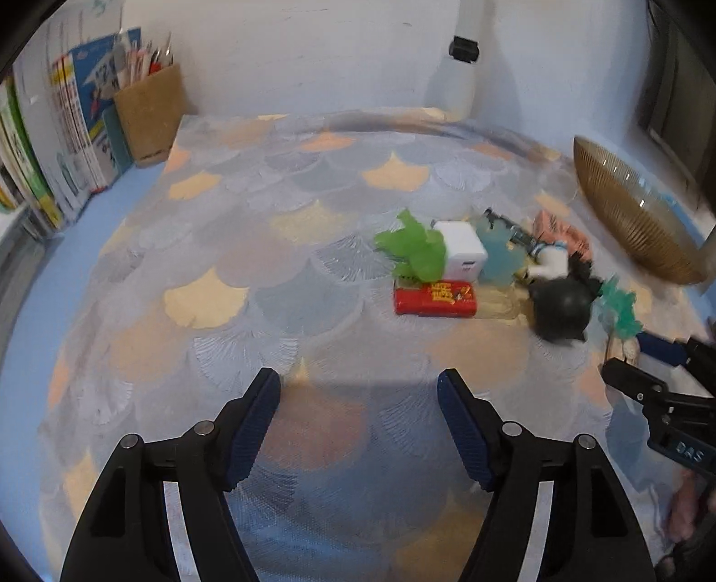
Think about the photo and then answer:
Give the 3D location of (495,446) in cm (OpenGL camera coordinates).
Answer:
(4.0, -4.5, -6.5)

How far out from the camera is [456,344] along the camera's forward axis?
0.140 m

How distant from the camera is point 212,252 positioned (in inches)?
6.63

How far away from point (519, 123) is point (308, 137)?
1.130 ft

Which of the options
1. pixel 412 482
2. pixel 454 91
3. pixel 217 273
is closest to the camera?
pixel 412 482

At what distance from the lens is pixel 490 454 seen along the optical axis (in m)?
0.063

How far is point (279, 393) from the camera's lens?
116 millimetres

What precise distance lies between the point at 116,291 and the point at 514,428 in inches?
9.28

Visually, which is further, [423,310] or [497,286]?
[497,286]

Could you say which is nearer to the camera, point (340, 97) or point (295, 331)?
point (295, 331)

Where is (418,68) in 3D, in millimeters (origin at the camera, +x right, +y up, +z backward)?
(83, 305, -286)

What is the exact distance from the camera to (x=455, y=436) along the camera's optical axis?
89 mm

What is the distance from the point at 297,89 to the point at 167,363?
36.7 centimetres

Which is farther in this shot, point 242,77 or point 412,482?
point 242,77

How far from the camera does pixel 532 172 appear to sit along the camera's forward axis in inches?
10.95

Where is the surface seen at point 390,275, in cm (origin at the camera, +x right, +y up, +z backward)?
(1.9, 0.9, -16.5)

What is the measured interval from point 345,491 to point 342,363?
0.060 m

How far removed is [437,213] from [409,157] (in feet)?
0.254

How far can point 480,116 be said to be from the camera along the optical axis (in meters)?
0.339

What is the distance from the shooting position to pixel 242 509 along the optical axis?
0.083 meters

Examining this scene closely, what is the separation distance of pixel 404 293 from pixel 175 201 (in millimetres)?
216

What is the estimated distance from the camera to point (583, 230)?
0.231 metres

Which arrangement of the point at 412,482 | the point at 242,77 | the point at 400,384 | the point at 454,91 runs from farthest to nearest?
the point at 242,77 > the point at 454,91 > the point at 400,384 > the point at 412,482
